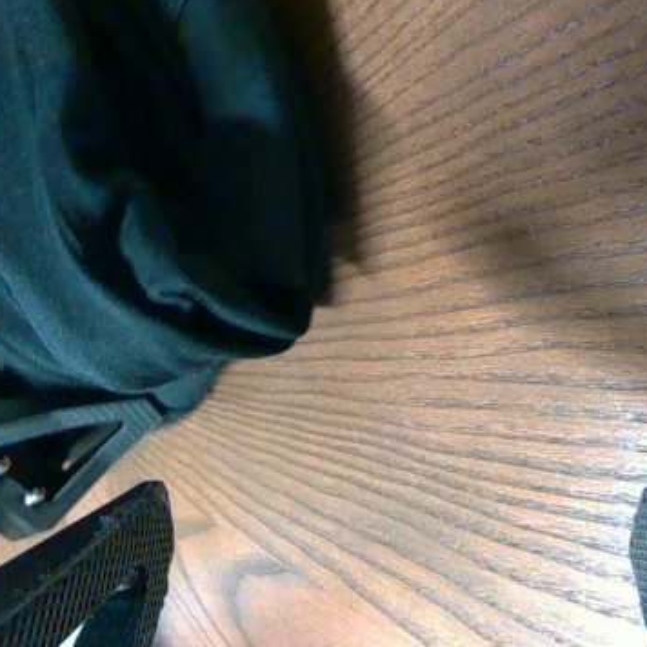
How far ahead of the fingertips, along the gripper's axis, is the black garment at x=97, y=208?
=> 2.4 in.
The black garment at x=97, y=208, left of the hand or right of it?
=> Left.
